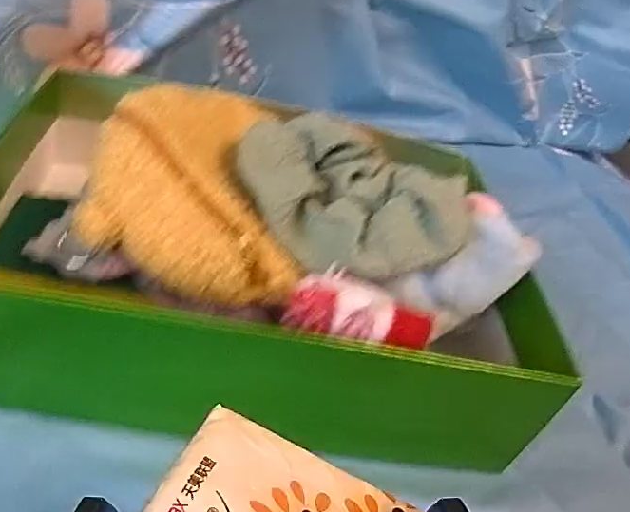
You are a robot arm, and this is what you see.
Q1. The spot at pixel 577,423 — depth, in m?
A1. 0.33

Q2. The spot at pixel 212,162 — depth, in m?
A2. 0.25

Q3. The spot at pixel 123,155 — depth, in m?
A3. 0.22

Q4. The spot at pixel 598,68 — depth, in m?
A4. 0.70

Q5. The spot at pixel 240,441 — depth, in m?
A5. 0.12

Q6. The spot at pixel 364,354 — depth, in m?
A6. 0.21

